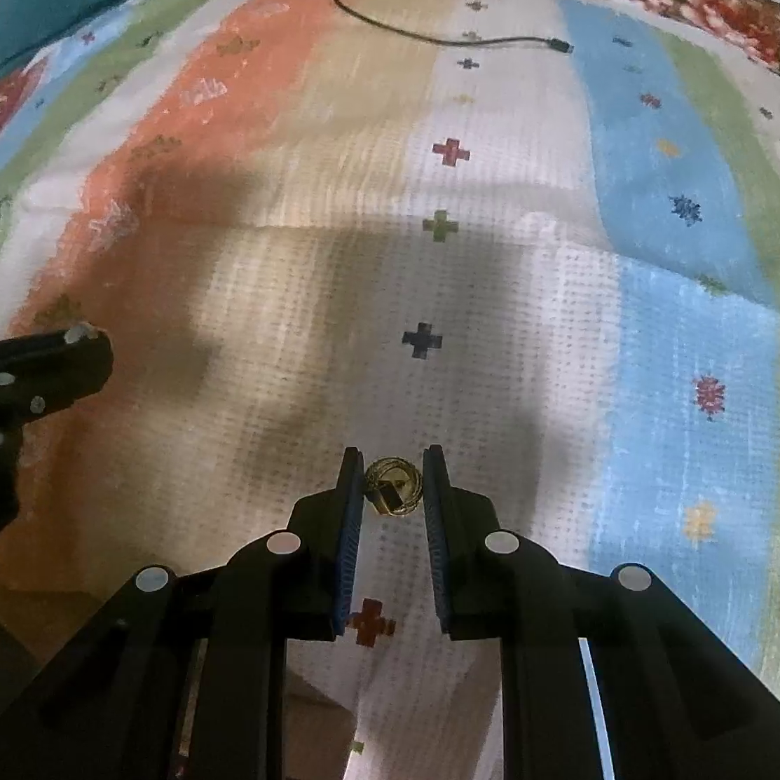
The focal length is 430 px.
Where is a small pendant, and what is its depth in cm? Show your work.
Location: (393, 488)
Opposite edges: (393, 457), (393, 516)
Span in pixels = 516 - 457 = 59 px
Physical span ≈ 1.7 cm
Depth = focal length · physical span / span in pixels = 430 · 1.7 / 59 = 12.4 cm
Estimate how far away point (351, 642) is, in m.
0.133
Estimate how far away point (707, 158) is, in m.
0.222
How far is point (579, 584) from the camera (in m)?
0.071
